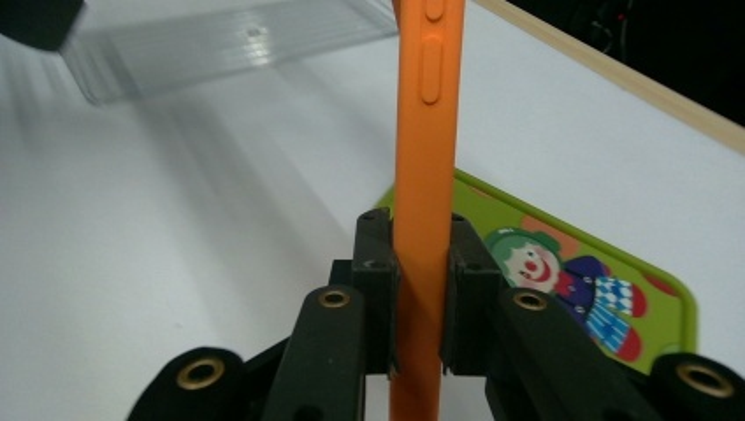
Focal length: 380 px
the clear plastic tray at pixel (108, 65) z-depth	26.0 cm.
